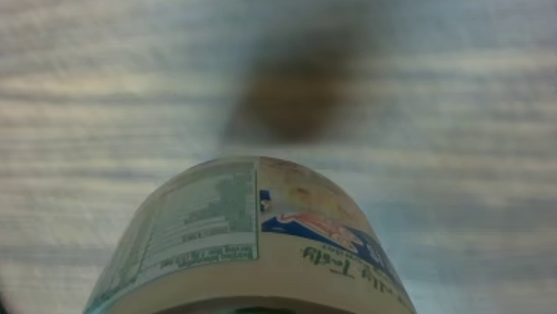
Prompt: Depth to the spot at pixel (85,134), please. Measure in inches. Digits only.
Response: 7.4

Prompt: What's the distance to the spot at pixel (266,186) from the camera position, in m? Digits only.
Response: 0.096

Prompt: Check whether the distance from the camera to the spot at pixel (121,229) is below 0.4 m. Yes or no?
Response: Yes.

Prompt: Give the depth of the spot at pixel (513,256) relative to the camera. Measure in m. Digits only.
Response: 0.185

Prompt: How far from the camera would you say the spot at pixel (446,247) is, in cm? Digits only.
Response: 18.7

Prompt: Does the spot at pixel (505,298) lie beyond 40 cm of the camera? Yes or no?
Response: No.

